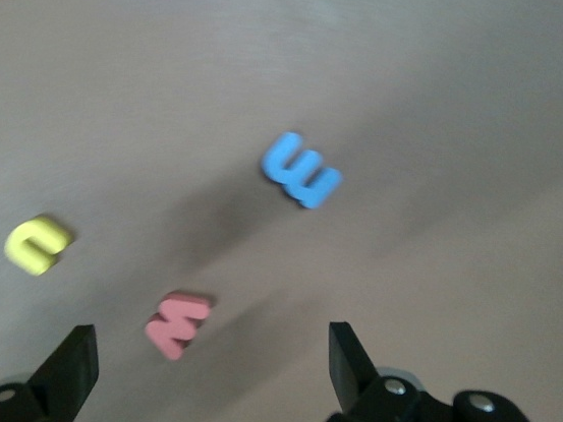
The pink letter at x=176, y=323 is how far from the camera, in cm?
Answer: 20.9 cm
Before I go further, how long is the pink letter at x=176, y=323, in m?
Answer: 0.035 m
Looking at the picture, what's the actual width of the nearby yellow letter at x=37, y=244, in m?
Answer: 0.025 m
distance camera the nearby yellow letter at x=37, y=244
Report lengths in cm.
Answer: 19.9 cm
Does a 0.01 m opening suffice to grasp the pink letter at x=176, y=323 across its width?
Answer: No
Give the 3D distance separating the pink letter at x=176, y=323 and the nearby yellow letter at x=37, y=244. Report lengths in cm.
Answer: 8.3 cm
